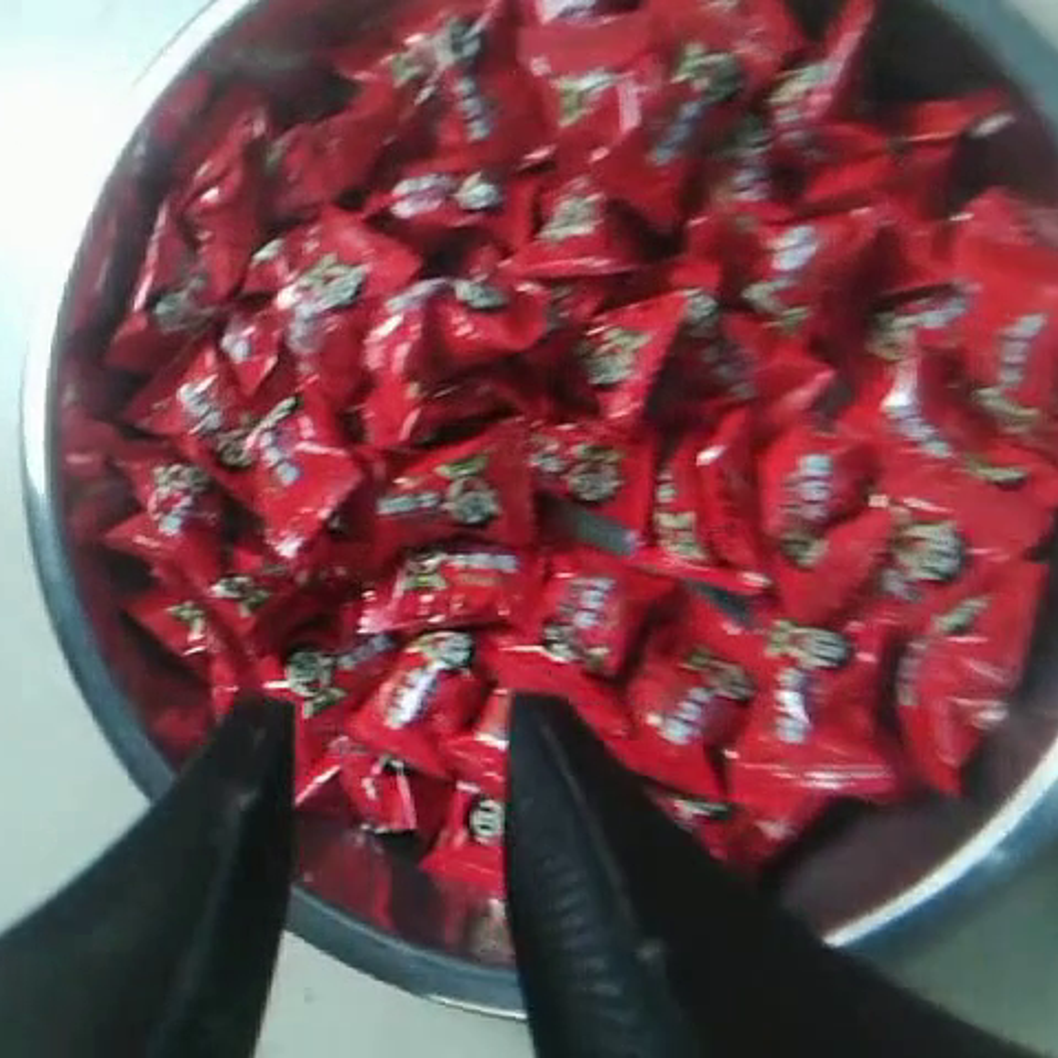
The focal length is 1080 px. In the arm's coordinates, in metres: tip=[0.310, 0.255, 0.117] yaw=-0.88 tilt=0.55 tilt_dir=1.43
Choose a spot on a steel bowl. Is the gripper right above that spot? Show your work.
Steel bowl: pixel (898, 871)
Going straight down, the gripper lands at: (594, 663)
Gap right in the image ≈ 0.055 m
Gap up in the image ≈ -0.031 m
Image right, in the arm's axes = (cos(yaw), sin(yaw)) = (cos(-0.88), sin(-0.88)) = (0.637, -0.771)
Image up, in the arm's axes = (-sin(yaw), cos(yaw)) = (0.771, 0.637)
Move = gap right · image right + gap up · image up = 0.055 · (0.637, -0.771) + (-0.031) · (0.771, 0.637) = (0.011, -0.062) m
Goal = tip + move = (0.310, 0.255) + (0.011, -0.062) = (0.321, 0.193) m
Length of the move = √(0.011² + (-0.062)²) = 0.063 m
Lined up (within 0.02 m)? 0.063 ≥ 0.02, so no
